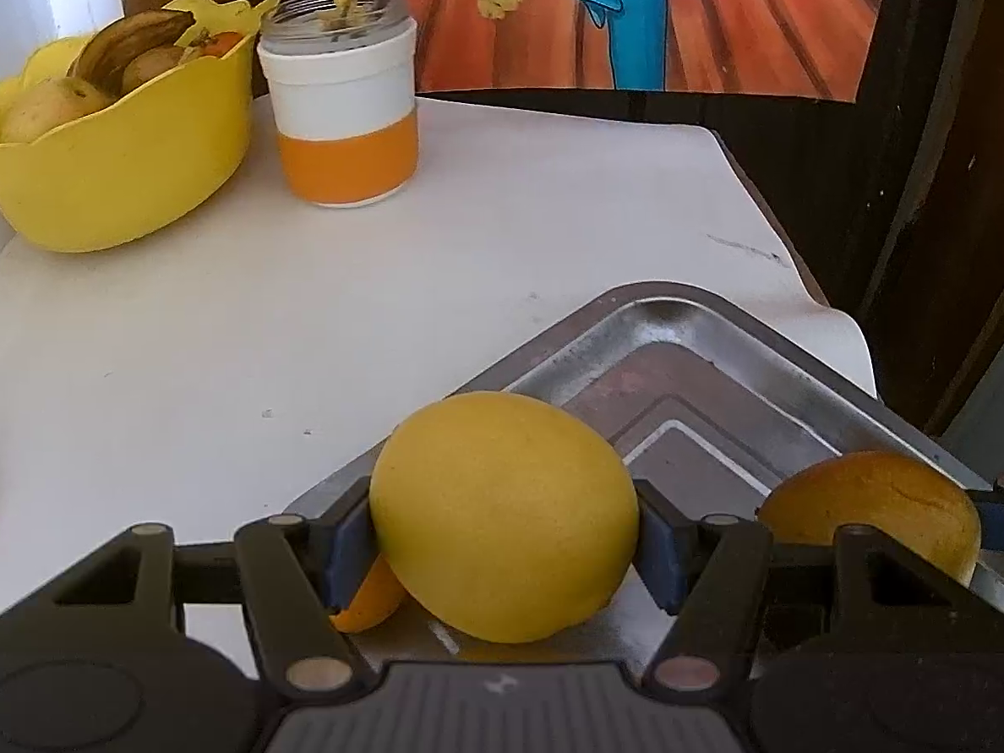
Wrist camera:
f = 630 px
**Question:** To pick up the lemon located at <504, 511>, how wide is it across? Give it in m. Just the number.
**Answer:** 0.056

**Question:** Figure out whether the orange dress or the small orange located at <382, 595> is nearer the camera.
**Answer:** small orange

